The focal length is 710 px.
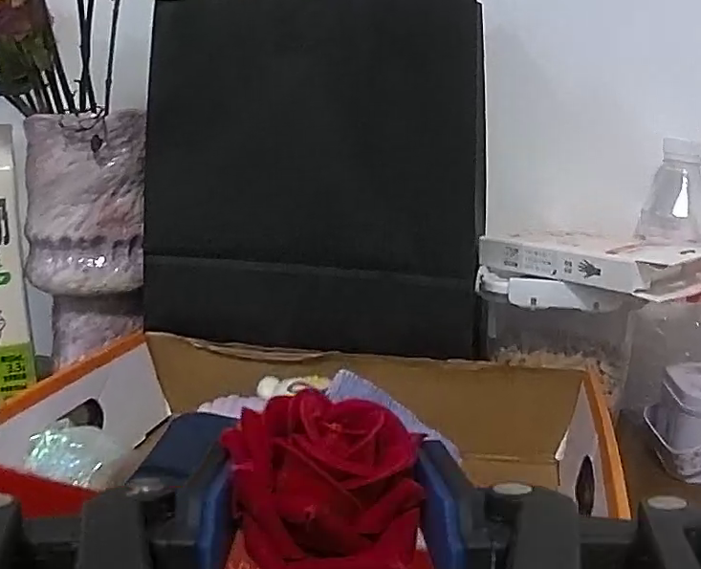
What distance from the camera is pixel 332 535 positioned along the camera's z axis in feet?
0.39

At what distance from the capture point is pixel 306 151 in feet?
1.60

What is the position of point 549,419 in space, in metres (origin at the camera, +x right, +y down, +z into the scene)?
(0.133, 0.090, 0.457)

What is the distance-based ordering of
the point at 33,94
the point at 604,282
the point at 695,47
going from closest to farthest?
the point at 604,282 → the point at 695,47 → the point at 33,94

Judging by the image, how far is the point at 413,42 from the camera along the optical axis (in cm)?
44.8

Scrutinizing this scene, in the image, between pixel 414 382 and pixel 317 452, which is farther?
pixel 414 382

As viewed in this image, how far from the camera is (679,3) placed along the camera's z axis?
0.50 meters

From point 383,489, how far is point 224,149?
416 millimetres

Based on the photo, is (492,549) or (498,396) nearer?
(492,549)

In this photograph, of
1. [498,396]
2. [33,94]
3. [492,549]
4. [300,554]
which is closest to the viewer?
[492,549]

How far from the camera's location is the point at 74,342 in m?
0.56

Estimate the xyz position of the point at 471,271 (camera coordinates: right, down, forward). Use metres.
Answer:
(0.080, -0.009, 0.464)

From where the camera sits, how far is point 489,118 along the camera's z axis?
0.56 m

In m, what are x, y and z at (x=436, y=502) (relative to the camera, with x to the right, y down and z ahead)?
(0.014, 0.036, 0.112)

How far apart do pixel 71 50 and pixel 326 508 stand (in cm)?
61.2

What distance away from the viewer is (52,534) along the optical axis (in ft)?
0.30

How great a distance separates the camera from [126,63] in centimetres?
62.9

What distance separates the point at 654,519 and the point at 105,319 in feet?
1.75

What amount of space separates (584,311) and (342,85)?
8.81 inches

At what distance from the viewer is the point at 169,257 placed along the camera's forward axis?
0.53m

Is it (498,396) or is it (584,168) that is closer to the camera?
(498,396)

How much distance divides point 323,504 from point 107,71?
1.976 ft

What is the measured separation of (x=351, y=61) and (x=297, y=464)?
38.8 centimetres
